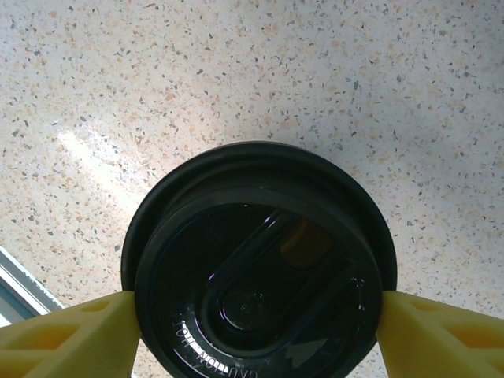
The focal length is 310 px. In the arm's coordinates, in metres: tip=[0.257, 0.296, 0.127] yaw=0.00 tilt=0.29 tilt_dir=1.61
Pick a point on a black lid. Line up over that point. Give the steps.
Black lid: at (260, 256)
Where the gripper would land: (257, 306)
Error right in the image ≈ 0.001 m
Error up in the image ≈ 0.018 m
Image right, in the arm's axes = (cos(yaw), sin(yaw)) = (cos(0.00), sin(0.00)) = (1.000, 0.000)
Image up, in the arm's axes = (-sin(yaw), cos(yaw)) = (0.000, 1.000)
Move = error right × image right + error up × image up = 0.001 × (1.000, 0.000) + 0.018 × (0.000, 1.000) = (0.001, 0.018) m
Target = tip + move = (0.257, 0.296) + (0.001, 0.018) = (0.258, 0.314) m
Length of the move = √(0.001² + 0.018²) = 0.018 m
Already lined up (within 0.02 m)? 0.018 < 0.02, so yes
